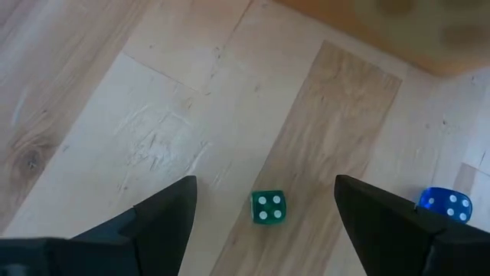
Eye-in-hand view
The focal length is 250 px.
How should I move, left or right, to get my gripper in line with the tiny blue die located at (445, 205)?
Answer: right
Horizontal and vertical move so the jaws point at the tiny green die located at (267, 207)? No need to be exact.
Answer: 1 mm left; 5 mm down
